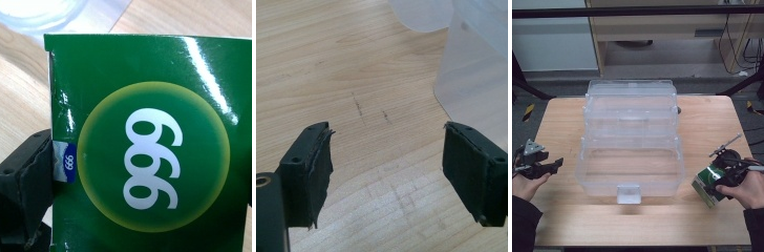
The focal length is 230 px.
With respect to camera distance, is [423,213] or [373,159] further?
[373,159]

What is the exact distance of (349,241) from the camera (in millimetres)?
159

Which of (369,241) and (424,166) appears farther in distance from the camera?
(424,166)

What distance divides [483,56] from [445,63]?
4.4 centimetres

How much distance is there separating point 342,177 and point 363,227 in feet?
0.137

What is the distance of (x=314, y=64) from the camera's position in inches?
9.74

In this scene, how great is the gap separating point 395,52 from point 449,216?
0.175 metres

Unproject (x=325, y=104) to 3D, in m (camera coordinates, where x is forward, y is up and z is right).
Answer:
(0.220, 0.021, -0.055)

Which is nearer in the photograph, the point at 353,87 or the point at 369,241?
the point at 369,241

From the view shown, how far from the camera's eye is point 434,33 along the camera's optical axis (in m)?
0.274

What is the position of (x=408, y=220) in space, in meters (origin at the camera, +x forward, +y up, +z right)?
(0.168, -0.068, 0.019)

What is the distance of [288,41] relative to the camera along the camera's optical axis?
267 millimetres

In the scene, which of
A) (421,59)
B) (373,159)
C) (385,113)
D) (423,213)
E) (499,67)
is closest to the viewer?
(499,67)

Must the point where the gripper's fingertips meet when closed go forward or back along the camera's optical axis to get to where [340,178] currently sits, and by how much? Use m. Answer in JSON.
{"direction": "forward", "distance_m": 0.069}

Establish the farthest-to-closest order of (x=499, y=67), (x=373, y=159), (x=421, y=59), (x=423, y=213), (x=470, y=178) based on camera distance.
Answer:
(x=421, y=59), (x=373, y=159), (x=423, y=213), (x=499, y=67), (x=470, y=178)

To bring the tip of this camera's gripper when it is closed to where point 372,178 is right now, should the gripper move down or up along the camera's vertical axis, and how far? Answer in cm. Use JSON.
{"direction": "down", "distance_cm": 3.5}

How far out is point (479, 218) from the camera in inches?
3.15

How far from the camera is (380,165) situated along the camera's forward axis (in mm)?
189

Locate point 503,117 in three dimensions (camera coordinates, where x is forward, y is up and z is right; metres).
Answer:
(0.157, 0.006, 0.080)

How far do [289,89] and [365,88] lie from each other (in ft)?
0.257

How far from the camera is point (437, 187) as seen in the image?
0.592 feet

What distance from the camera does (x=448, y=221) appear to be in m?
0.168

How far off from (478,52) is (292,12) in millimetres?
255

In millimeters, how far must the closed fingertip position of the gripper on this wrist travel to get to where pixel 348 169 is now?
83

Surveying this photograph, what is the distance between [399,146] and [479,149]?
0.390 feet

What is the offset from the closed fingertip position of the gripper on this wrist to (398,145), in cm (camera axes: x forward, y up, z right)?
(8.5, -1.0, 1.3)

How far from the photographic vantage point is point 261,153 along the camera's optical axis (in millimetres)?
192
